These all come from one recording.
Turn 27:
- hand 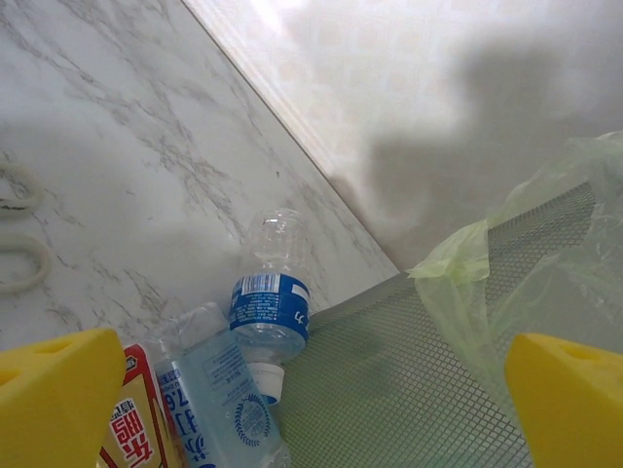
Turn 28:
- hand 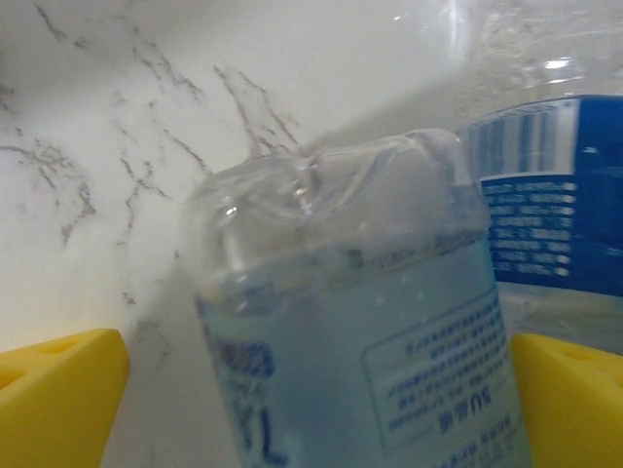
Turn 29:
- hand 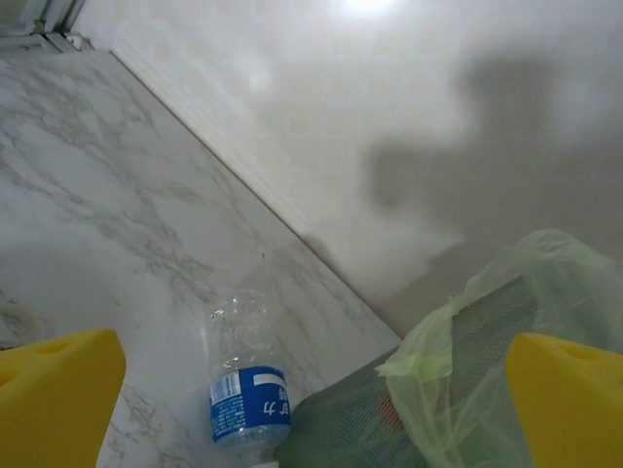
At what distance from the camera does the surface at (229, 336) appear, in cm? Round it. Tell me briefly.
The surface at (229, 336) sits 38 cm from the camera.
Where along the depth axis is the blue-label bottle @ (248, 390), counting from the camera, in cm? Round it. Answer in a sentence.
The photo places the blue-label bottle @ (248, 390) at a depth of 29 cm.
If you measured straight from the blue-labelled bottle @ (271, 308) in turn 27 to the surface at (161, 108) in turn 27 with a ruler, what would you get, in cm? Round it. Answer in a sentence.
A straight line from the blue-labelled bottle @ (271, 308) in turn 27 to the surface at (161, 108) in turn 27 would be 22 cm long.
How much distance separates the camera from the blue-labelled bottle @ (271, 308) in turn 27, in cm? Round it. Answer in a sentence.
The camera depth at the blue-labelled bottle @ (271, 308) in turn 27 is 28 cm.
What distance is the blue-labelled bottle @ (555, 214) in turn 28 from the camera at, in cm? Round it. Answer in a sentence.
Measured from the camera, the blue-labelled bottle @ (555, 214) in turn 28 is 8 cm away.
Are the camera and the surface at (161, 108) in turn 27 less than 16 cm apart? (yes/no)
no
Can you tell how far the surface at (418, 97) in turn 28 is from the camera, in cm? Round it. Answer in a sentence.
Seen from the camera, the surface at (418, 97) in turn 28 lies at a depth of 13 cm.
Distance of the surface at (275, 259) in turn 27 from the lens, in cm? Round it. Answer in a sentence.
In camera coordinates, the surface at (275, 259) in turn 27 has a depth of 31 cm.
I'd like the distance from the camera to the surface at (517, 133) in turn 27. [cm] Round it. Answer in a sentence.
The surface at (517, 133) in turn 27 appears at a camera distance of 47 cm.
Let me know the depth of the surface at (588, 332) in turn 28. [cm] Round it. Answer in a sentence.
The depth of the surface at (588, 332) in turn 28 is 9 cm.
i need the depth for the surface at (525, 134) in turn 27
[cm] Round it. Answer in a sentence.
The estimated depth of the surface at (525, 134) in turn 27 from the camera is 47 cm.
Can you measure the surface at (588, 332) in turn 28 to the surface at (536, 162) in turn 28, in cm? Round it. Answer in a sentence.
The real-world distance between the surface at (588, 332) in turn 28 and the surface at (536, 162) in turn 28 is approximately 4 cm.
